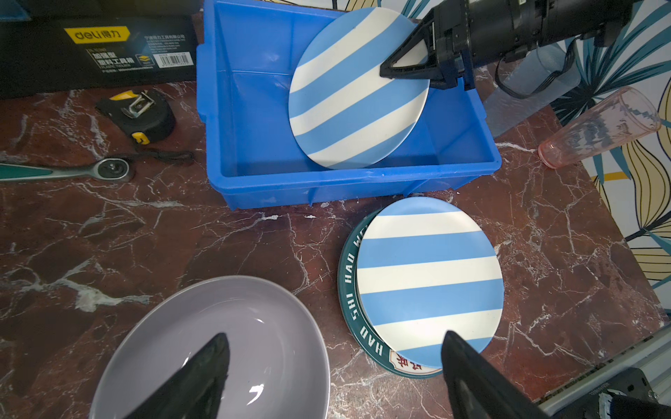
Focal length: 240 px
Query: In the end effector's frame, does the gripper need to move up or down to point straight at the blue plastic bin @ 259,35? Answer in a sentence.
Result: In gripper coordinates, pointing straight at the blue plastic bin @ 259,35 requires the gripper to move up.
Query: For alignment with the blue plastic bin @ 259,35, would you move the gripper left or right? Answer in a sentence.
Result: Horizontally, the blue plastic bin @ 259,35 is offset from the gripper to the left.
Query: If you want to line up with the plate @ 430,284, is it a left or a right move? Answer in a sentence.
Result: To grasp the plate @ 430,284, the jaws have to slide right.
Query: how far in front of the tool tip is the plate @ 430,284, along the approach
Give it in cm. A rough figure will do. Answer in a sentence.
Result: Moving straight along its axis, the tool tip reaches the level of the plate @ 430,284 after 18 centimeters.
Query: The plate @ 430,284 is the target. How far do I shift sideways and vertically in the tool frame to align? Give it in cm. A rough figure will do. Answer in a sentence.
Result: To line the gripper up with the plate @ 430,284 in its own frame, it should move 13 centimeters right and 14 centimeters down.
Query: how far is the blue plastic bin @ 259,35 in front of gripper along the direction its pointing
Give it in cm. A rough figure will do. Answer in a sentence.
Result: The approach-axis offset between the TCP and the blue plastic bin @ 259,35 is 33 centimeters.
